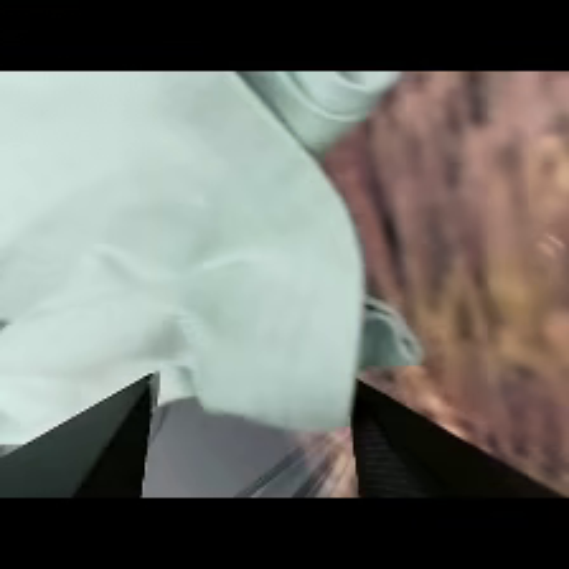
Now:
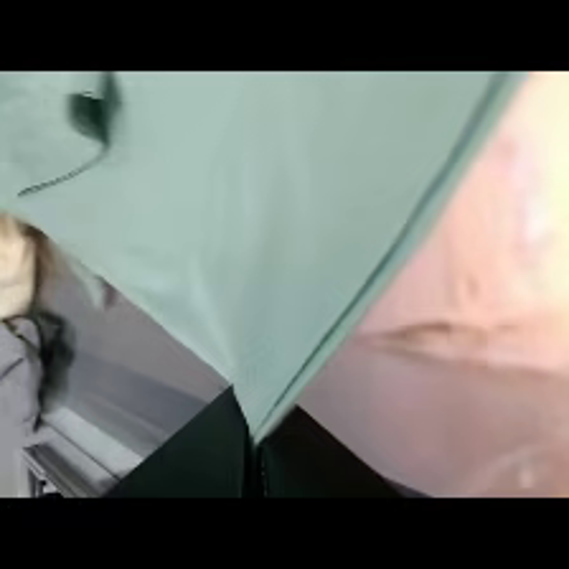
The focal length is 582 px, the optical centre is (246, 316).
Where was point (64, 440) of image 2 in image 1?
out of view
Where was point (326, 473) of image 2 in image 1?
on the gripper
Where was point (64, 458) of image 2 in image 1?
out of view
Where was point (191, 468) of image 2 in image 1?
on the gripper
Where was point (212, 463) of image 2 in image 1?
on the gripper
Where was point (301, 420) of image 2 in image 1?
on the gripper
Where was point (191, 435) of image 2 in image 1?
on the gripper
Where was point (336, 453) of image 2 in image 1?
on the gripper
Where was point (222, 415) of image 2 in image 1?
on the gripper
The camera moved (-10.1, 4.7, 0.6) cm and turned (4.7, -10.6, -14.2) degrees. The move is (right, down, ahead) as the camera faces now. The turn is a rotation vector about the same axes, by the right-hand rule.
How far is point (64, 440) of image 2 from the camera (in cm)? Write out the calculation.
Same point in image 1: out of view, so can't triangulate
Depth by eye ≈ 78.5 cm
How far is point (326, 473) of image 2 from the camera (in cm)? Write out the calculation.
Same point in image 1: it moves with the camera, so can't triangulate
Depth by eye ≈ 13.1 cm
